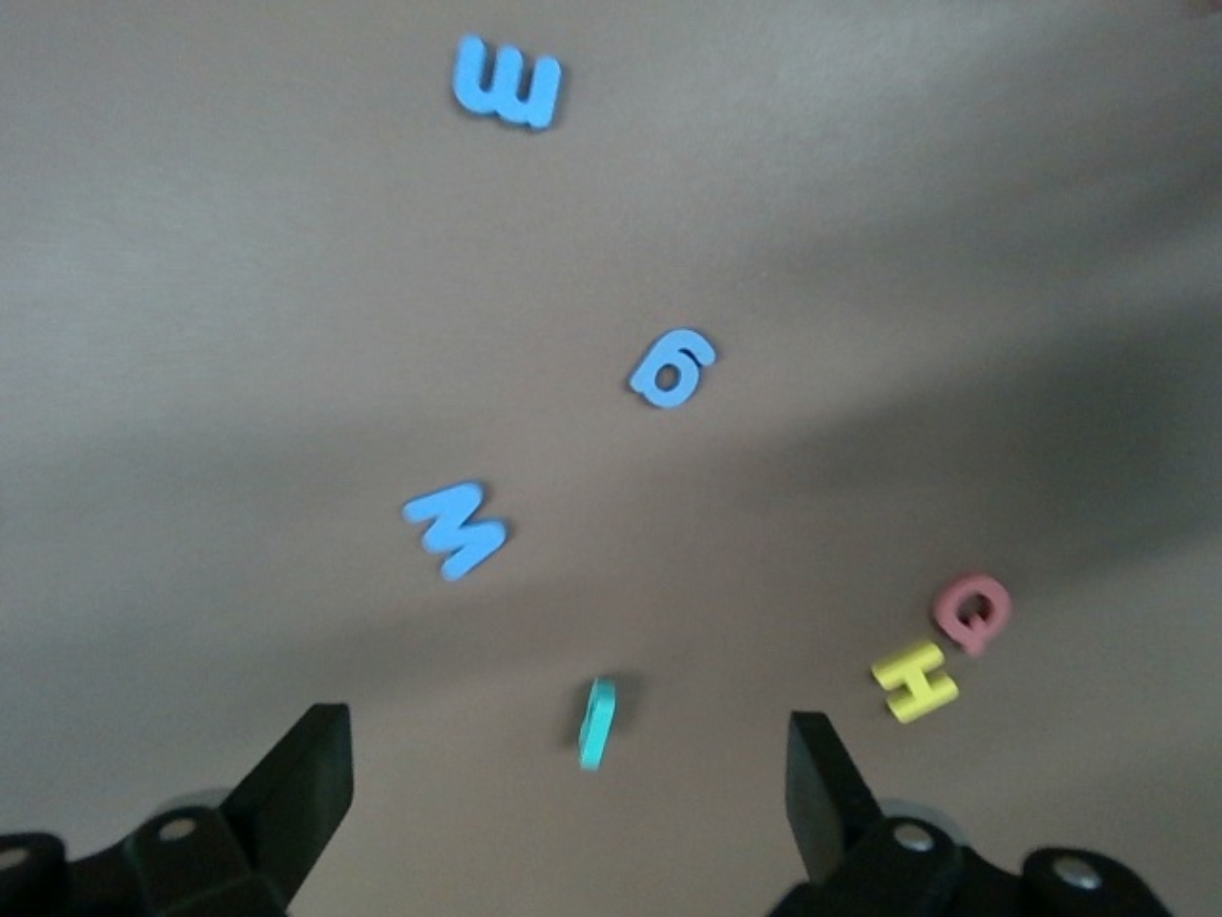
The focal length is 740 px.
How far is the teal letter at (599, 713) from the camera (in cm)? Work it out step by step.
Physical span ≈ 3.9 cm
Endpoints: (586, 768), (608, 679)
Span in pixels = sqrt((608 - 586)^2 + (768 - 679)^2) = 92 px
Distance from the camera = focal length * physical span / span in pixels = 740 * 3.9 / 92 = 31.4 cm
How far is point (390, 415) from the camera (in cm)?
30.3
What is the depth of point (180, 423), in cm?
29.7
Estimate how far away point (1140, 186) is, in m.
0.302
